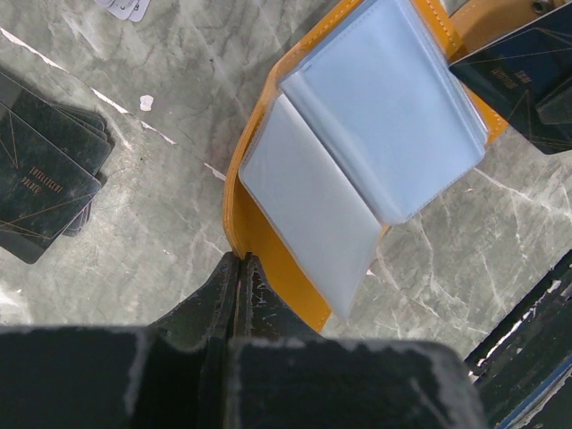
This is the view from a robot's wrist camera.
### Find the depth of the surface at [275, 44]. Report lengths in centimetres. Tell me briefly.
Looking through the camera, the surface at [275, 44] is about 17.3 cm away.

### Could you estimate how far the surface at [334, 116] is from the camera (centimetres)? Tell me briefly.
The range from the camera to the surface at [334, 116] is 17.5 cm.

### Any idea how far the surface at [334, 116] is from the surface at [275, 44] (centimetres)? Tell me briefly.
Between the surface at [334, 116] and the surface at [275, 44], the distance is 4.2 cm.

